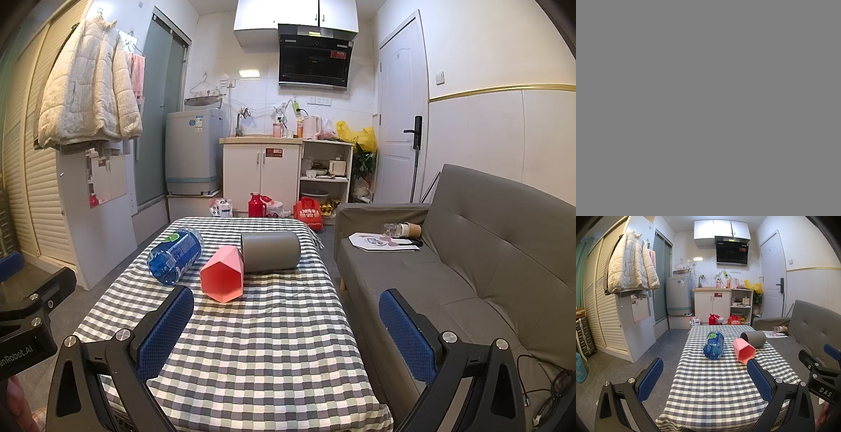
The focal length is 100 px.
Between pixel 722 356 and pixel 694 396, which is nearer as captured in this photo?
pixel 694 396

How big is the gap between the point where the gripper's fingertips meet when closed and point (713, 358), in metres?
0.222

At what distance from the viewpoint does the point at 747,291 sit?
6.559 feet

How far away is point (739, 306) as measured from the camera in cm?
199.2

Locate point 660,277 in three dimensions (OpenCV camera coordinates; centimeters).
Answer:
(-85.1, -99.7, 162.9)

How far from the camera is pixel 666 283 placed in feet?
5.833

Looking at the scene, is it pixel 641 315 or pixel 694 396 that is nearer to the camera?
pixel 694 396

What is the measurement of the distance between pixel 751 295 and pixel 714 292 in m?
0.801

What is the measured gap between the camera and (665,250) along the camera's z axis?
5.421ft

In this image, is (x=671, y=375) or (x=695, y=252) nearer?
(x=671, y=375)

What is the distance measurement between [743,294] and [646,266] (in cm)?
192.5

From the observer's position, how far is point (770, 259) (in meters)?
1.335

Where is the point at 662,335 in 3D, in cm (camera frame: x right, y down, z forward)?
(-79.0, 11.0, 178.4)

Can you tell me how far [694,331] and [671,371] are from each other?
606mm

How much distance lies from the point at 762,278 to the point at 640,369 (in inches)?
109.25

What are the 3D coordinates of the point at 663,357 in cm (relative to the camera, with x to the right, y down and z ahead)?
(-50.6, 34.4, 115.1)

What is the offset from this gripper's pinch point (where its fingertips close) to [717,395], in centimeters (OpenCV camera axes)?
(3.1, 12.2, 7.5)

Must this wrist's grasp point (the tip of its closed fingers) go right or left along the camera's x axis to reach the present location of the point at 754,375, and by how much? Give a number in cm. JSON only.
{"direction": "right", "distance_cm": 4.9}

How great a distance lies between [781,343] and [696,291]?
1680 mm

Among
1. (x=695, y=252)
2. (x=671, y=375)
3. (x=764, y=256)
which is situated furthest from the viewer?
(x=695, y=252)

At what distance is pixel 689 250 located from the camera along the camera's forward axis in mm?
1909

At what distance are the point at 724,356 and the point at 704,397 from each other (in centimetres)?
18.1

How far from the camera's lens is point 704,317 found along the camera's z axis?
2050 mm

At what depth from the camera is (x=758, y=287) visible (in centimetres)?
182.5

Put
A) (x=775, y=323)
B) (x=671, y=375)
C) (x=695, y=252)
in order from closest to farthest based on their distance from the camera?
1. (x=671, y=375)
2. (x=775, y=323)
3. (x=695, y=252)

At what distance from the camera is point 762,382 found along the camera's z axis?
0.069 meters

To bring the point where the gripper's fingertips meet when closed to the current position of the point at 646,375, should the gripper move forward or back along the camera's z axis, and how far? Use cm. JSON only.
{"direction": "back", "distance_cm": 6.0}
